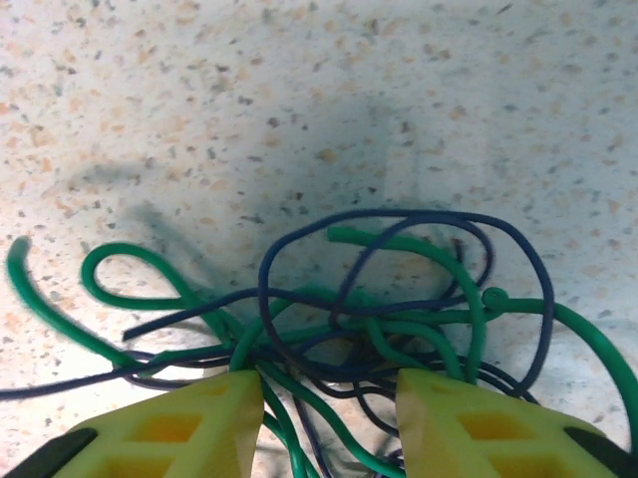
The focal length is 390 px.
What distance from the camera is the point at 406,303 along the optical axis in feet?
0.31

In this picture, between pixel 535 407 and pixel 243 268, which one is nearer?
pixel 535 407

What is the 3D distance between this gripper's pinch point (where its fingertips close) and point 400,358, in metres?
0.02

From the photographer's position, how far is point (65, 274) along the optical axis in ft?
0.32

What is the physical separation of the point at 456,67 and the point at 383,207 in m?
0.03

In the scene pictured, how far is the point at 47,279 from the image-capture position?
9.7 centimetres

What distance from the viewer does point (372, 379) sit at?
0.327 feet

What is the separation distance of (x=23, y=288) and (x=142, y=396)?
41 millimetres

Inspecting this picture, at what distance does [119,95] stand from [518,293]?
0.10m

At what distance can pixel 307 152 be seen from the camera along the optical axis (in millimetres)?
89

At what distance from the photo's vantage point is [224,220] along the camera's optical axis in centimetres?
9.3

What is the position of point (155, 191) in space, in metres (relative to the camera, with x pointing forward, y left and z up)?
(0.091, 0.039, 0.012)

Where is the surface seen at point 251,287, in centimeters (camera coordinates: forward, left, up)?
(9.7, 1.7, -1.1)

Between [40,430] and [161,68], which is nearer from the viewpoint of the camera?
[161,68]

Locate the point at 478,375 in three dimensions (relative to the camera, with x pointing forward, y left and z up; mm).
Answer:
(99, -40, -34)

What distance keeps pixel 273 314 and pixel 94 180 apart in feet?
0.17

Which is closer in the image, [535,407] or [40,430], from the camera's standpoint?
[535,407]

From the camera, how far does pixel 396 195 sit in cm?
9.1

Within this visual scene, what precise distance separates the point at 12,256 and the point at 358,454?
0.330 ft

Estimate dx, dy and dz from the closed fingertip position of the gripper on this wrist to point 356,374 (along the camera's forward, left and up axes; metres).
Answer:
(0.006, -0.008, 0.001)

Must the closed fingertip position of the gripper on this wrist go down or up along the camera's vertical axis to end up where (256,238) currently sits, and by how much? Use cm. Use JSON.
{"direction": "up", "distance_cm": 3.6}

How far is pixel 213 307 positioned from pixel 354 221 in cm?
4.0

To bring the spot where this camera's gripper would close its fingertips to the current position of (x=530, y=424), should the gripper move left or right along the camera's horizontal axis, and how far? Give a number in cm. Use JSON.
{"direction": "right", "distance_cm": 3.3}

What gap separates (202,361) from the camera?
0.10 metres

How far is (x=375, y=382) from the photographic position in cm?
10.1
